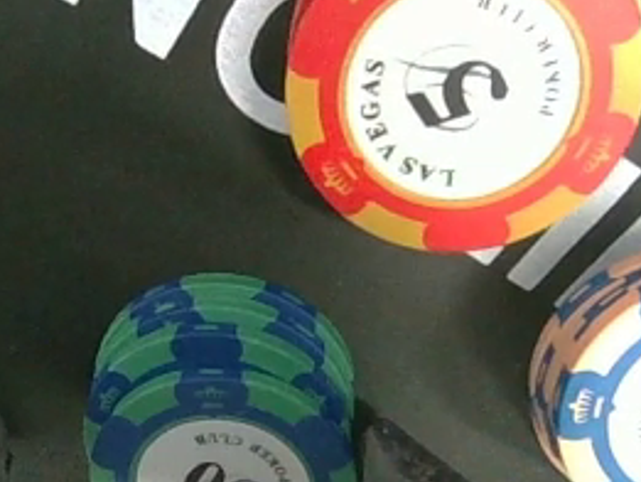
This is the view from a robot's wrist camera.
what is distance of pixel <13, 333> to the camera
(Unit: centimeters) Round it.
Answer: 14 centimeters
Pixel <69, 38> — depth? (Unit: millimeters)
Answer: 124 millimeters
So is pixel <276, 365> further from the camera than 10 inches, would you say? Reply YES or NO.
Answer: NO
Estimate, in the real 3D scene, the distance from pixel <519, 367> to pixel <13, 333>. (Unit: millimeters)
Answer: 76 millimeters
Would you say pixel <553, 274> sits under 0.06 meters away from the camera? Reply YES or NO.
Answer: NO
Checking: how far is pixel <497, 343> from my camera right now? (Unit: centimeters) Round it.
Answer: 14 centimeters
